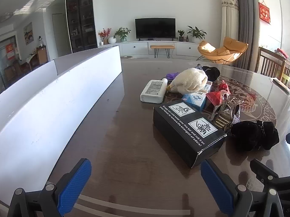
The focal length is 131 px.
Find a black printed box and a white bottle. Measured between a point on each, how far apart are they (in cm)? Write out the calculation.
Black printed box: at (188, 129), depth ≈ 15.8 cm
White bottle: at (153, 90), depth ≈ 28.0 cm
Difference across the image ≈ 8.6 cm
Depth difference = 28.0 − 15.8 = 12.2 cm
Distance = √(difference across the image² + depth difference²) = √(8.6² + 12.2²) = 14.9 cm
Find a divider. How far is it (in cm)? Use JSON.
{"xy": [48, 106], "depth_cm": 14.3}
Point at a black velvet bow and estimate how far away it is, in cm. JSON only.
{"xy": [254, 135], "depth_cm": 13.8}
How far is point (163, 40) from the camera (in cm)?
247.5
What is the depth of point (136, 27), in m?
2.372
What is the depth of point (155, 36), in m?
2.458
